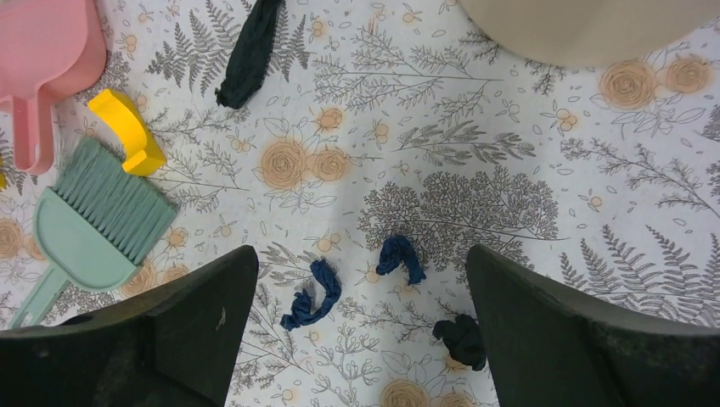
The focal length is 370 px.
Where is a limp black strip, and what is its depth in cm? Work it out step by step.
Pixel: (248, 52)
Edge pixels: (234, 45), (269, 60)
Apparent size = √((269 - 234)² + (60 - 45)²) = 38 px
Physical size ≈ 3.1 cm
Depth = focal length · physical size / apparent size = 370 · 3.1 / 38 = 30.2 cm
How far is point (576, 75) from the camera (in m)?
0.28
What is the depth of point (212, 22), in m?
0.33
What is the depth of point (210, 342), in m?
0.10
